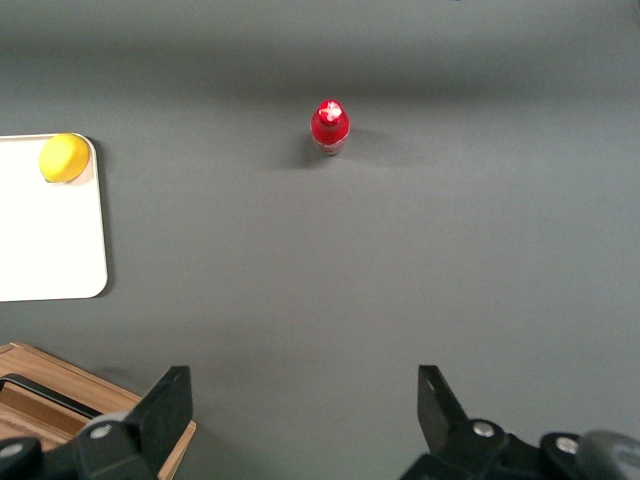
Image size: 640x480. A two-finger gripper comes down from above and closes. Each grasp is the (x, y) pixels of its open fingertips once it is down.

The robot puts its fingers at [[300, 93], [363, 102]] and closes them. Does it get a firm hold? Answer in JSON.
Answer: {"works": false, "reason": "slips"}

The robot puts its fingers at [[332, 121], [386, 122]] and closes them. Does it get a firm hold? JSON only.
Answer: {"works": false, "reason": "finger_hits_object"}

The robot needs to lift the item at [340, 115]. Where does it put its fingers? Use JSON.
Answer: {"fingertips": [[304, 122], [354, 127]]}

